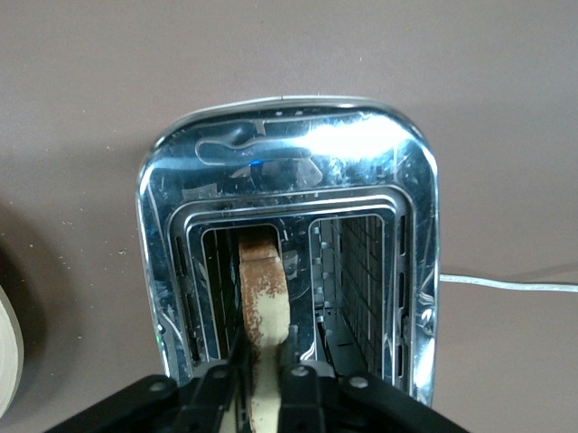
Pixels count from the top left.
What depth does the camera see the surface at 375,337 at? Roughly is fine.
About 216 mm
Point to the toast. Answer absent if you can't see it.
263,298
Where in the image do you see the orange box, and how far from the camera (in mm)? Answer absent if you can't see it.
absent
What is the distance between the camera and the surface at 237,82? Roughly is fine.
About 318 mm
